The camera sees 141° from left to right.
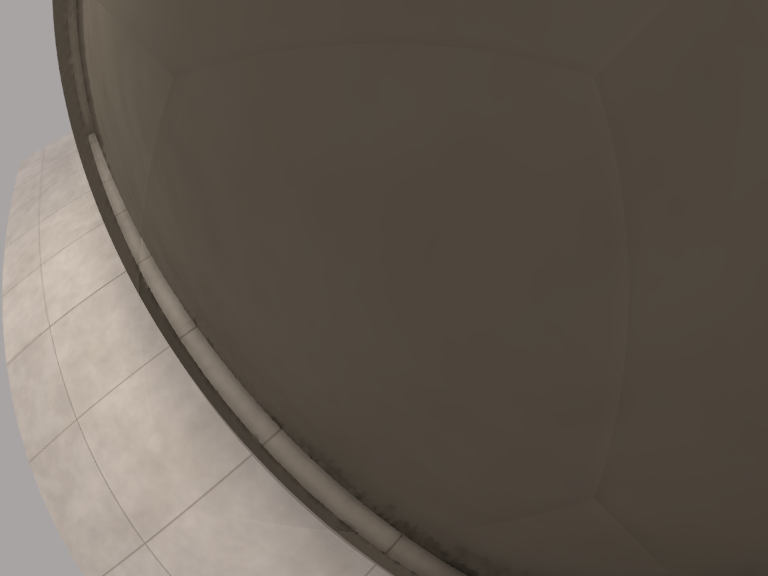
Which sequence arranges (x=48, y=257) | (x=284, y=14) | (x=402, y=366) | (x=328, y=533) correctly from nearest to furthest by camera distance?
(x=284, y=14)
(x=402, y=366)
(x=328, y=533)
(x=48, y=257)

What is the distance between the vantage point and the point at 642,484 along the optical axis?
4.31 inches

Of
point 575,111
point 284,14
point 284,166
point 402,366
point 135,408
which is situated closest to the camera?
point 575,111

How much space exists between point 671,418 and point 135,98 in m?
0.707

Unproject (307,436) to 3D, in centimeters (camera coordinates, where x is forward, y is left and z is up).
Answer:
(68.9, 18.8, -36.4)

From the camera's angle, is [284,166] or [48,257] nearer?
[284,166]

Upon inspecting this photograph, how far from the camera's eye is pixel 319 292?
0.222 metres

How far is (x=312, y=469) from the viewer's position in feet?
3.180

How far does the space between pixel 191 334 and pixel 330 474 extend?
83.5 cm

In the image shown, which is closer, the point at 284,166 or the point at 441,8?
the point at 441,8

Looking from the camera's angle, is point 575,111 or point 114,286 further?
point 114,286

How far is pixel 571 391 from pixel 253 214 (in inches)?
9.58

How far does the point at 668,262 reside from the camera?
0.223ft

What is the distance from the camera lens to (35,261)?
1.116 metres

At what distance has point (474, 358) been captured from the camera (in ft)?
0.497

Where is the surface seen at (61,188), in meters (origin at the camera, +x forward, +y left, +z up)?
(1.555, 2.805, 0.866)

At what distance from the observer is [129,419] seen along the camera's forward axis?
874 mm

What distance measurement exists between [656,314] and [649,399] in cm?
4.4

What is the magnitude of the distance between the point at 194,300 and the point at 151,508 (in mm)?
821

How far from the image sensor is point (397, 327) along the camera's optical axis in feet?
0.594

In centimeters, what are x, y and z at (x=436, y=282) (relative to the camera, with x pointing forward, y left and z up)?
(14.1, -2.4, 0.3)

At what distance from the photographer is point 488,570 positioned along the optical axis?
0.494 metres

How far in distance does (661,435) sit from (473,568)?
86.2cm
